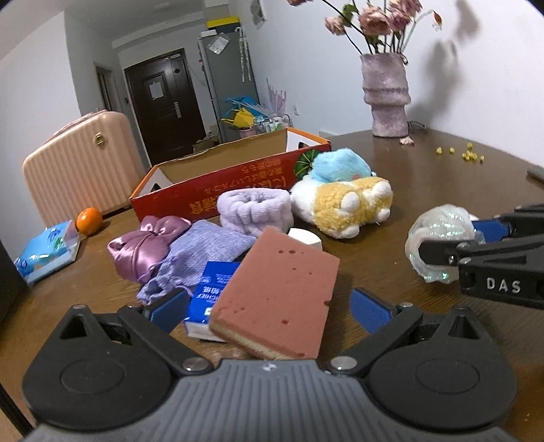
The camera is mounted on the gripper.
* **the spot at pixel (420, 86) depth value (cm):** 65
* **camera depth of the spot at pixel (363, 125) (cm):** 112
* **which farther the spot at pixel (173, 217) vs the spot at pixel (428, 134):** spot at pixel (428, 134)
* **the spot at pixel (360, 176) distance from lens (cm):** 31
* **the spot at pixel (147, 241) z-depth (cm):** 26
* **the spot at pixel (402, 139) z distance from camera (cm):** 56
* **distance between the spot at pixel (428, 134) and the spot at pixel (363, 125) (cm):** 55
